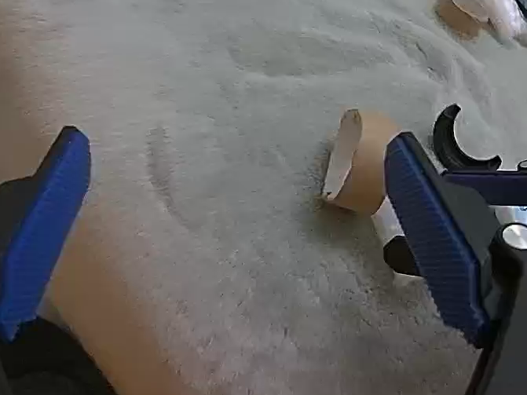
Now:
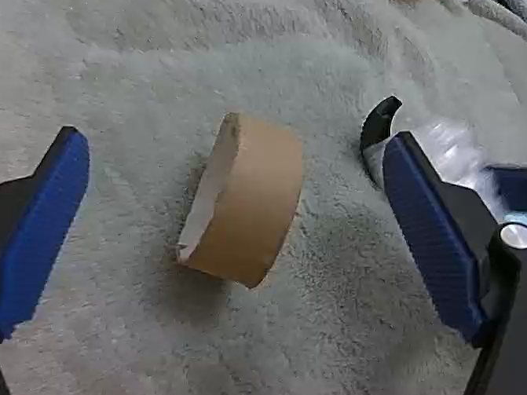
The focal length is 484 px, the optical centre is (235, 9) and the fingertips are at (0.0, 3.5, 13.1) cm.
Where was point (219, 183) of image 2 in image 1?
[351, 150]
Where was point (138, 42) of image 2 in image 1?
[280, 69]
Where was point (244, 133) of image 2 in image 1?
[364, 119]
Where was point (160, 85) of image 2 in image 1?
[298, 97]
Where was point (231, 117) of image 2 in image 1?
[350, 112]
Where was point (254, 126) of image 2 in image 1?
[369, 115]
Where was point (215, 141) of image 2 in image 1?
[338, 131]
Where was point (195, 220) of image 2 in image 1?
[333, 178]
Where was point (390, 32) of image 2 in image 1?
[454, 62]
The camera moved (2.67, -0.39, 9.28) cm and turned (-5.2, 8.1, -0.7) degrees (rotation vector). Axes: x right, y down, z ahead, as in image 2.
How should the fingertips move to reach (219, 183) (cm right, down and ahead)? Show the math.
In image 1: (351, 150)
Lens distortion: small
Corrected for the turn = (351, 150) rotated by (5.2, -8.1, 0.7) degrees = (277, 102)
Parallax in y = 102 - 183 = -81 px
Pixels from centre = 102 - 9 = 93 px
Depth = (focal length * move down - pixels from centre * move ahead) / parallax = (484 * (-0.39) - 93 * 9.28) / (-81) = (-188.76 - 863.04) / (-81) = -1051.8 / (-81) = 13.0 cm
Right of the camera: about -0.4 cm
Down from the camera: about 4.9 cm
Offset = (right, down, depth) - fingertips = (-0.4, 4.9, 13.0) - (0.0, 3.5, 13.1) = (-0.4, 1.4, -0.1) cm
Would closing now pinch that exact spot? maybe
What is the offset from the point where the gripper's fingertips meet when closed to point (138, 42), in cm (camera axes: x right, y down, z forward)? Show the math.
In image 1: (280, 69)
Lens distortion: small
Corrected for the turn = (280, 69) rotated by (5.2, -8.1, 0.7) degrees = (211, 25)
Parallax in x = 211 - 138 = 73 px
Pixels from centre = 211 - 235 = -24 px
Depth = (focal length * move right - pixels from centre * move ahead) / parallax = (484 * 2.67 - (-24) * 9.28) / 73 = (1292.28 - (-222.72)) / 73 = 1515 / 73 = 20.8 cm
Right of the camera = (x - centre x) * depth / focal length = (138 - 235) * 20.8 / 484 = -4.2 cm
Down from the camera = (y - centre y) * depth / focal length = (42 - 9) * 20.8 / 484 = 1.4 cm
Offset = (right, down, depth) - fingertips = (-4.2, 1.4, 20.8) - (0.0, 3.5, 13.1) = (-4.2, -2.1, 7.7) cm
Would closing now pinch that exact spot? no
